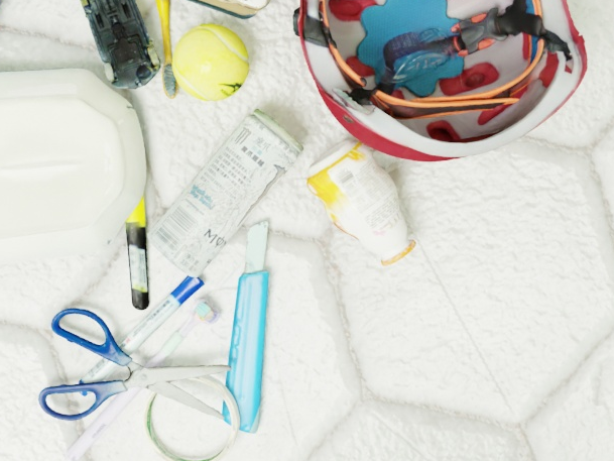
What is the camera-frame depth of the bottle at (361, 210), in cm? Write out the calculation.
Edge pixels: (329, 154), (406, 255)
Physical size parallel to the image plane ≈ 10.9 cm
Size in the image = √((406 − 329)² + (255 − 154)²) = 127 px
Focal length ≈ 930 px
Distance = focal length × physical size / size in the image = 930 × 10.9 / 127 = 79.8 cm
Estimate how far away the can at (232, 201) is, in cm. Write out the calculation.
Edge pixels: (280, 125), (167, 260)
Physical size parallel to the image plane ≈ 15.0 cm
Size in the image = √((280 − 167)² + (260 − 125)²) = 176 px
Distance = focal length × physical size / size in the image = 930 × 15.0 / 176 = 79.3 cm
